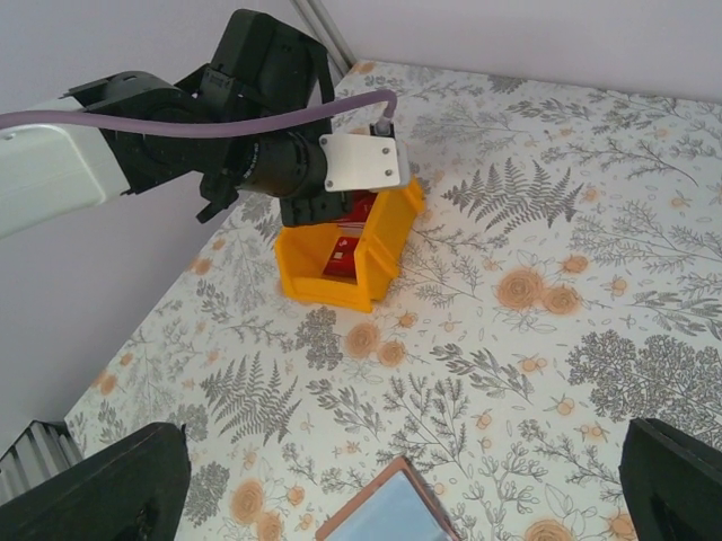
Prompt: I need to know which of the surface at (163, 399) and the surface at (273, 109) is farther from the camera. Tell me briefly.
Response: The surface at (163, 399) is the farther one.

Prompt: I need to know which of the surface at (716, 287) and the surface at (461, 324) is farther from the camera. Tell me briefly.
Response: The surface at (461, 324) is the farther one.

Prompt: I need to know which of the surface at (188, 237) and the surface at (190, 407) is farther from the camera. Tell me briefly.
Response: The surface at (188, 237) is the farther one.

